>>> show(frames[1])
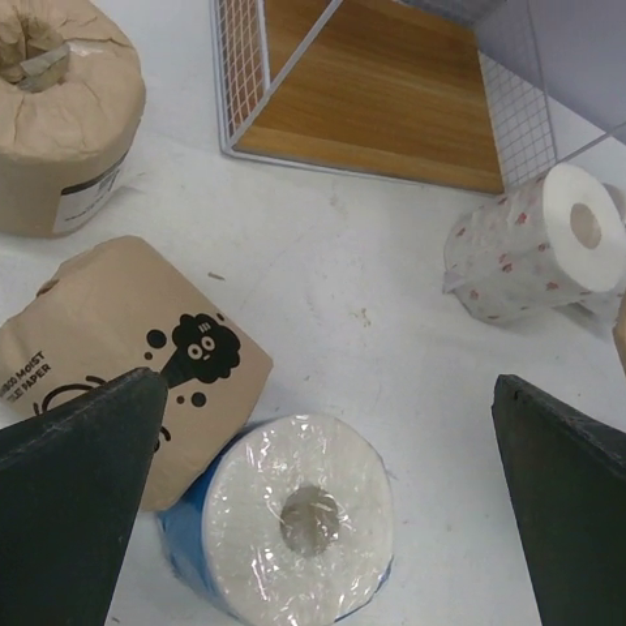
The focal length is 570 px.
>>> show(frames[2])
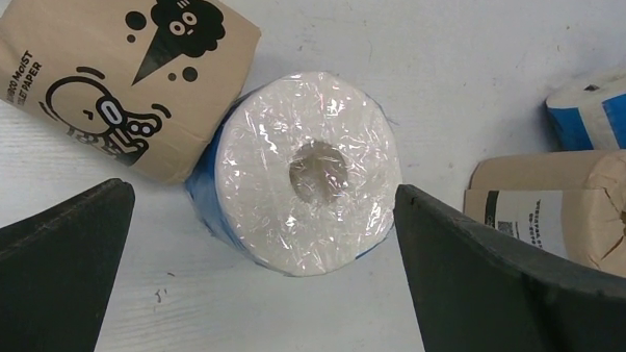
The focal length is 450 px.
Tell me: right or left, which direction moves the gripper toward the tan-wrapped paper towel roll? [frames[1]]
left

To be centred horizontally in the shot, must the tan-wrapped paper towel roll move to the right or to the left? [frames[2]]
left

